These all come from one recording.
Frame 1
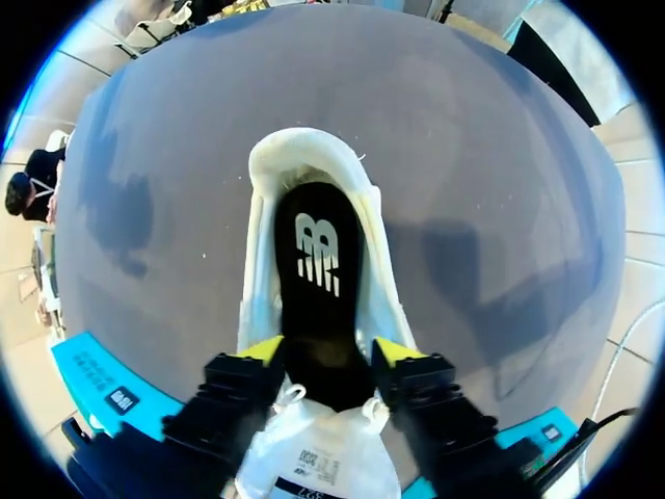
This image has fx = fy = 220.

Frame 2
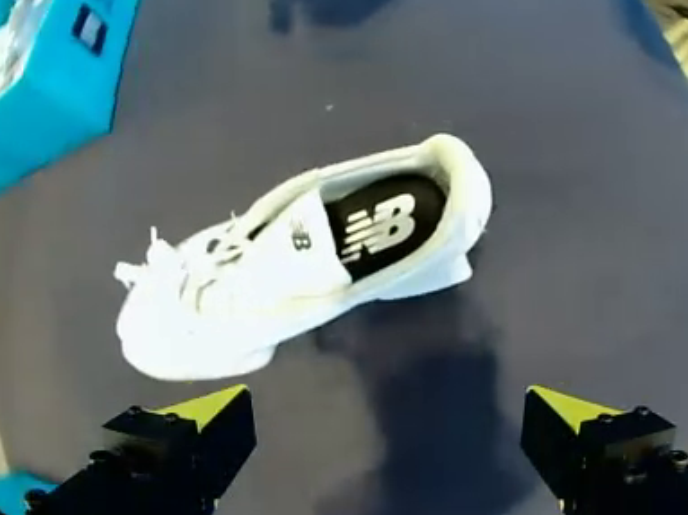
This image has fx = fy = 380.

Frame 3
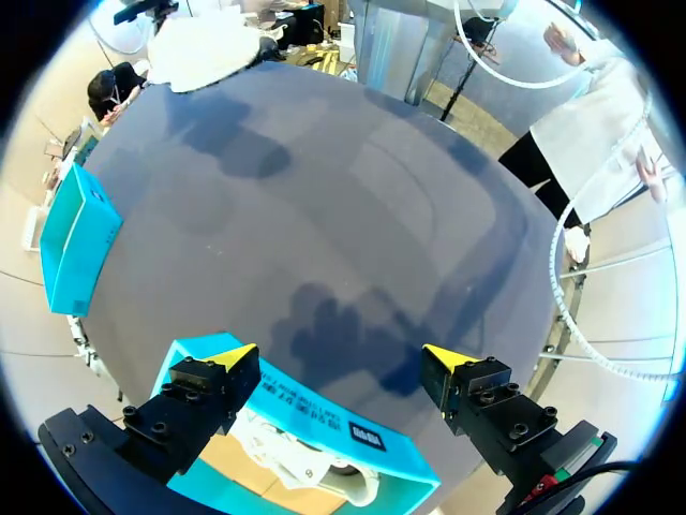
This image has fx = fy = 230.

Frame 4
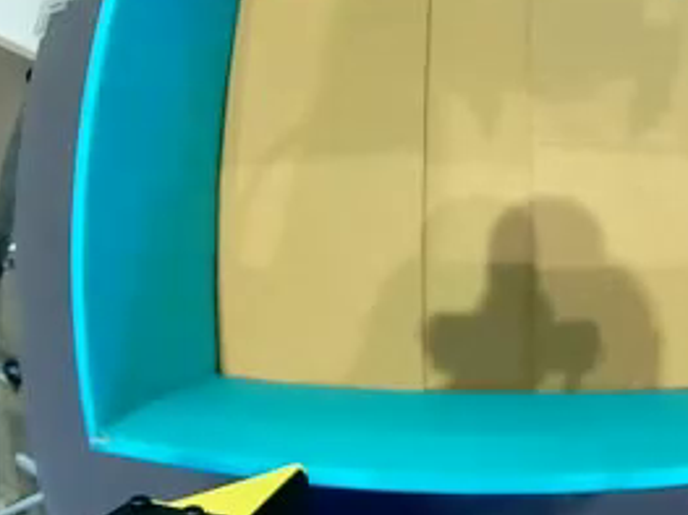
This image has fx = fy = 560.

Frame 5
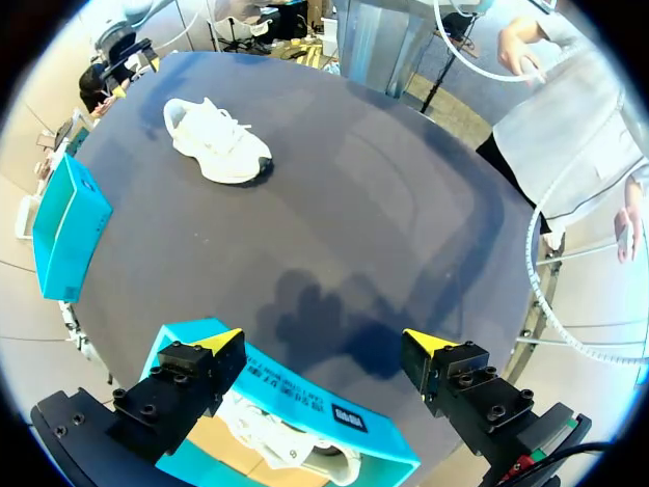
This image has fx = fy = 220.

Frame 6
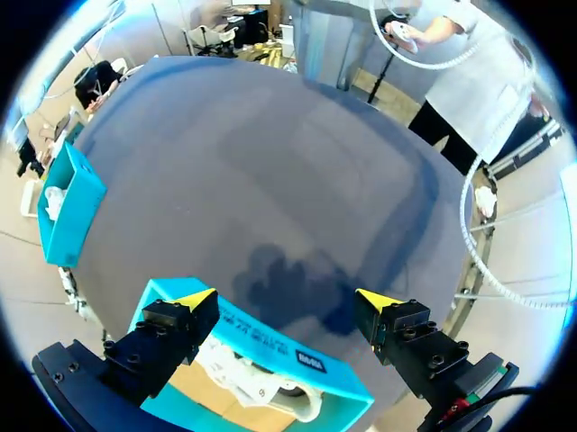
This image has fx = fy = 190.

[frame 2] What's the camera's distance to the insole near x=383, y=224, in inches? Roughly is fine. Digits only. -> 10
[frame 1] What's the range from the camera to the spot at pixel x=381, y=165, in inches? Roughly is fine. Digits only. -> 7
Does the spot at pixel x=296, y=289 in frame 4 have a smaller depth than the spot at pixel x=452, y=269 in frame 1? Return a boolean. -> false
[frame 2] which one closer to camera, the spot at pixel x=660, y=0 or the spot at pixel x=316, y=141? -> spot at pixel x=316, y=141
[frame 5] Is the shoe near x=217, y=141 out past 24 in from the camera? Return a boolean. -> false
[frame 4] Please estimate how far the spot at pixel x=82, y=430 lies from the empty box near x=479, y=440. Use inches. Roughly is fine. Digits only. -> 14
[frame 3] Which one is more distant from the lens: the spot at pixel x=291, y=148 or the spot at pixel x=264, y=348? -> spot at pixel x=291, y=148
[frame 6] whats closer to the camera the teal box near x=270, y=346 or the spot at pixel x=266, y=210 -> teal box near x=270, y=346
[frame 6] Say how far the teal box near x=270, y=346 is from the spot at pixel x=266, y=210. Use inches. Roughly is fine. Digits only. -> 10
